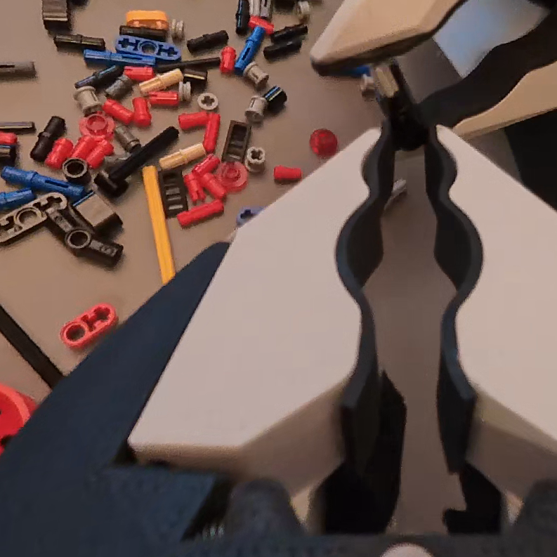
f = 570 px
What depth would a depth sensor at the camera report for the surface at (407, 344)? Tell me briefly.
=> The camera is 20.6 centimeters from the surface at (407, 344).
Work out how far the surface at (182, 409) is from the camera's viewpoint. Tell me briefly.
=> Looks like 7.6 centimeters.
Please tell me the depth of the surface at (200, 403) as seen from the camera. Tell me briefly.
=> I'd estimate 7.6 centimeters.
Along the viewing direction, how far away is the surface at (27, 530)? Tell me briefly.
=> Its depth is about 6.9 centimeters.
Checking: how far is the surface at (286, 451) from my camera right now? Tell me briefly.
=> Close to 7.1 centimeters.
